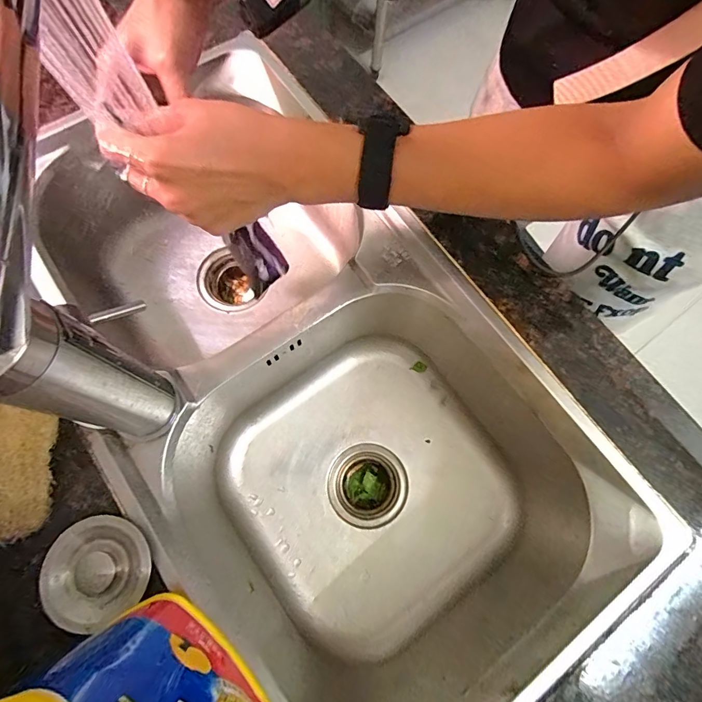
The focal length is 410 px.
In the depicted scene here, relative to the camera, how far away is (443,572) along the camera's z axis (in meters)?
0.527

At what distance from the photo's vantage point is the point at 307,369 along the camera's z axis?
0.578 meters

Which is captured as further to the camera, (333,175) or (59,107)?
(59,107)

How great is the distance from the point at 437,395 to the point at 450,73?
1882mm

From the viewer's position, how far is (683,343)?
180.1 cm

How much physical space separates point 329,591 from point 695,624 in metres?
0.370

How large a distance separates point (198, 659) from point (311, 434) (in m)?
0.337

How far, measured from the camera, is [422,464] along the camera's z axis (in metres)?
0.582

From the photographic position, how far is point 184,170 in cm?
28.5

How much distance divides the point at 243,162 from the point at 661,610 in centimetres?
50.6

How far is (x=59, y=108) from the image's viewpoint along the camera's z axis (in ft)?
1.596

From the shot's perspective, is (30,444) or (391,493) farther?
(391,493)

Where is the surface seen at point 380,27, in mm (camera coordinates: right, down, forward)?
(114, -1236, 1578)

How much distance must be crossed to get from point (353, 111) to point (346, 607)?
2.017 ft

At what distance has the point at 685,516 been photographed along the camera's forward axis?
0.387 meters

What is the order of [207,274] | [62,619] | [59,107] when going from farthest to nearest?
1. [207,274]
2. [59,107]
3. [62,619]

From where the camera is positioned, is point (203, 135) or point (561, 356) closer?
point (203, 135)

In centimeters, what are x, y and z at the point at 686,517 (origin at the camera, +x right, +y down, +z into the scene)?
(31.5, 15.6, 38.7)

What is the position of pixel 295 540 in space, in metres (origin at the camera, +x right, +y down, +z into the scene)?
(-0.072, 0.248, 0.538)

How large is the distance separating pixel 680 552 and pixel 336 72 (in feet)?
2.098

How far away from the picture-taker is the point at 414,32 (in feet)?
5.528

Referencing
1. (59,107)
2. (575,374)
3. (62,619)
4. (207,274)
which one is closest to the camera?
(62,619)

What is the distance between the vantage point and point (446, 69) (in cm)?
186.8
